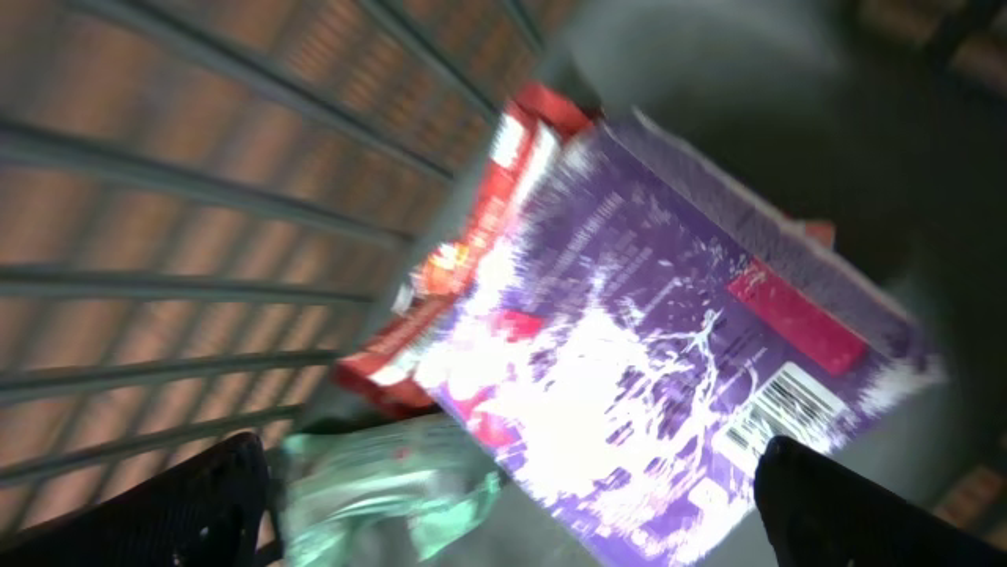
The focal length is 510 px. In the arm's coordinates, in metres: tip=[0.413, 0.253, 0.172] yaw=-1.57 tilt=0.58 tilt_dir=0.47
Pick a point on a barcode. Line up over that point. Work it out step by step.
Barcode: at (792, 408)
Spot straight below the gripper: (571, 398)
Gap right in the image ≈ 0.064 m
Gap up in the image ≈ 0.002 m
Image right, in the arm's axes = (cos(yaw), sin(yaw)) = (cos(-1.57), sin(-1.57)) = (0.001, -1.000)
Image up, in the arm's axes = (-sin(yaw), cos(yaw)) = (1.000, 0.001)
Move = gap right × image right + gap up × image up = 0.064 × (0.001, -1.000) + 0.002 × (1.000, 0.001) = (0.002, -0.064) m
Goal = tip + move = (0.413, 0.253) + (0.002, -0.064) = (0.415, 0.189) m
Length of the move = √(0.002² + (-0.064)²) = 0.064 m
Lined up before moving (within 0.02 m)? 0.064 ≥ 0.02, so no
